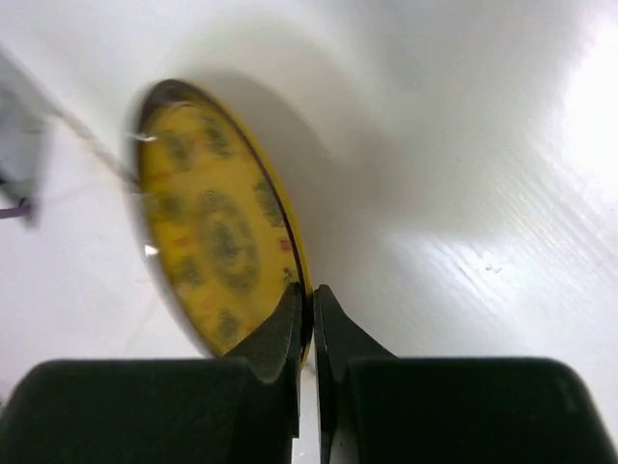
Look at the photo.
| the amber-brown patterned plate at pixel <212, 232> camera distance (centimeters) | 19 |
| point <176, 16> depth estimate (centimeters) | 19 |
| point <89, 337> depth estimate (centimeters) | 35 |
